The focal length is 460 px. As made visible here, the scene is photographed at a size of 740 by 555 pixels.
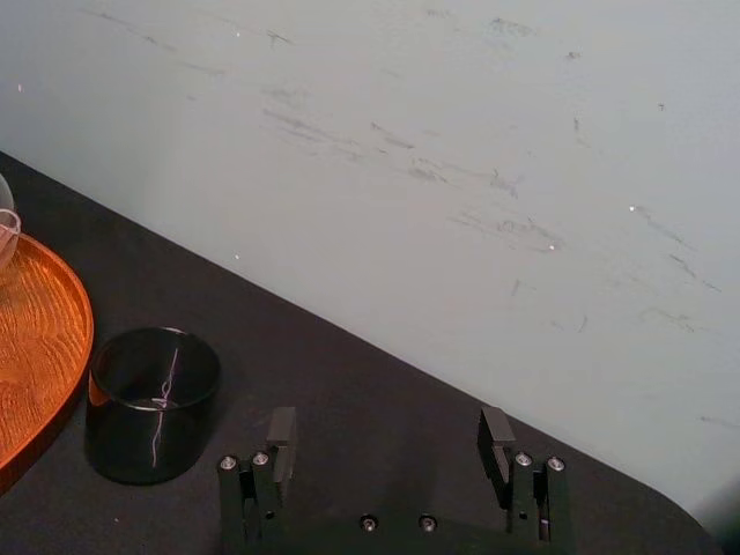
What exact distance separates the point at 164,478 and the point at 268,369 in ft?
0.409

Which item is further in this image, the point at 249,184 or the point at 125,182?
the point at 125,182

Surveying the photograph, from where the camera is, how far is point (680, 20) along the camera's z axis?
0.282m

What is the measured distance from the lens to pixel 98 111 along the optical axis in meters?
0.448

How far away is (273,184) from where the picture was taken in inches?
16.21

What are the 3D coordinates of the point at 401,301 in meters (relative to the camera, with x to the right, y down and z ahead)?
(0.026, 0.015, 0.411)

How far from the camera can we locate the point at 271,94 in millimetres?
383

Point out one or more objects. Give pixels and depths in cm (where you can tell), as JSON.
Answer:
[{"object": "glass", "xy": [154, 399]}, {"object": "table", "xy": [348, 348], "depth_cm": 41.9}]

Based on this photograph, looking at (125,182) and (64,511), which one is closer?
(64,511)

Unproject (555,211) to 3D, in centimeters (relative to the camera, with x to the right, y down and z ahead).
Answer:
(13.8, -5.6, 34.3)

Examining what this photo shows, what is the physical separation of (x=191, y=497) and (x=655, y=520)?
0.349 meters

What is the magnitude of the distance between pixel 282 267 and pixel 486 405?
9.04 inches

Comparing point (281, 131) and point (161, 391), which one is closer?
point (161, 391)

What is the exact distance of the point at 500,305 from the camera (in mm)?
382

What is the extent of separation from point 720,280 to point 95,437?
41.2cm

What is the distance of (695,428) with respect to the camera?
366 millimetres

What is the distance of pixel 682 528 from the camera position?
36.0 cm

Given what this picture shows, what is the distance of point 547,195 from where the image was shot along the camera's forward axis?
0.341 meters
